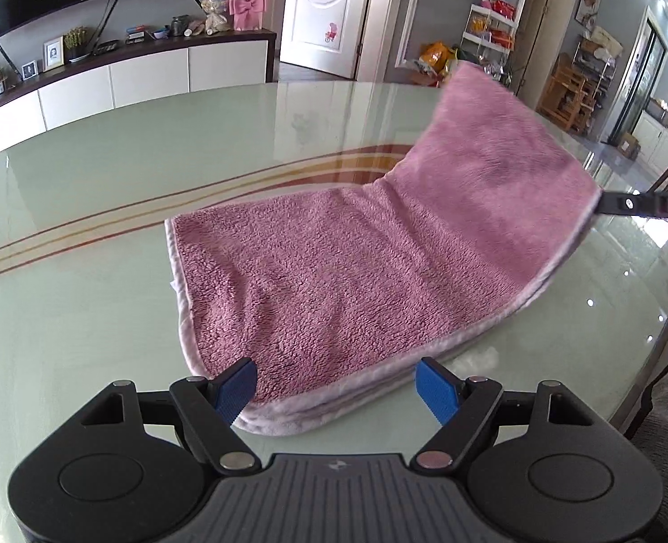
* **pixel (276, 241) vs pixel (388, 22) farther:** Pixel (388, 22).
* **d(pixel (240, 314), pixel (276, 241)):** 2.6 inches.
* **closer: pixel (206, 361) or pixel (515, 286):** Pixel (206, 361).
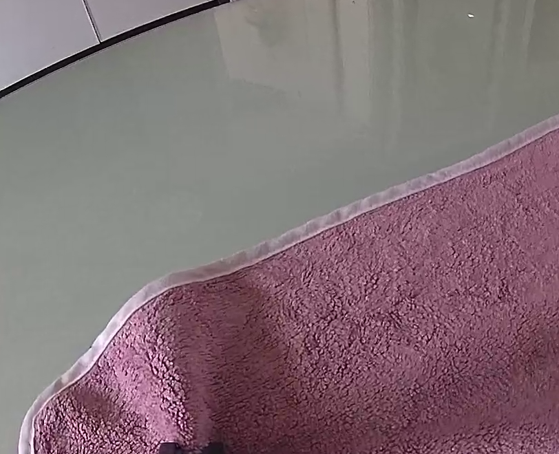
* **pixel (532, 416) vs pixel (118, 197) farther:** Pixel (118, 197).
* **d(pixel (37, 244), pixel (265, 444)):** 5.6 inches.
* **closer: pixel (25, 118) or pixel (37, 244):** Pixel (37, 244).
